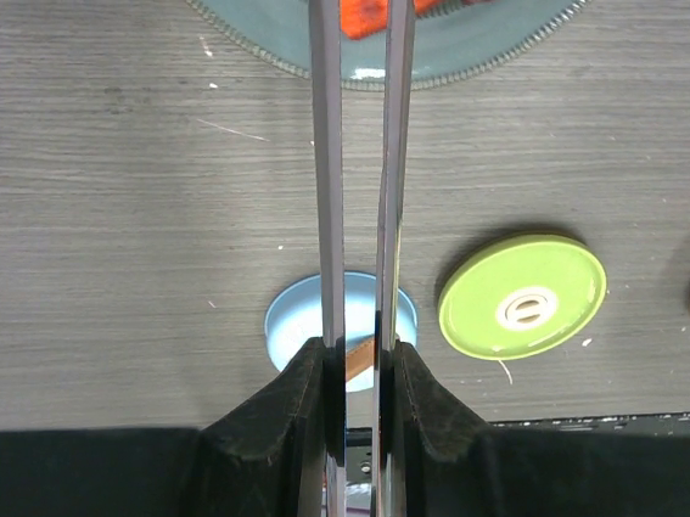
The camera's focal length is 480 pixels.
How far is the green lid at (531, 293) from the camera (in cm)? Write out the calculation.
True size: about 11.3 cm
Edge pixels: (439, 324), (603, 269)
Apparent size = sqrt((603 - 439)^2 + (324 - 269)^2) = 173 px
Distance from the camera = focal length * true size / apparent size = 480 * 11.3 / 173 = 31.4 cm
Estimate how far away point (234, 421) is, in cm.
7.8
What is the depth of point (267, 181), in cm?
26.6
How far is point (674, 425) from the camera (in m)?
0.497
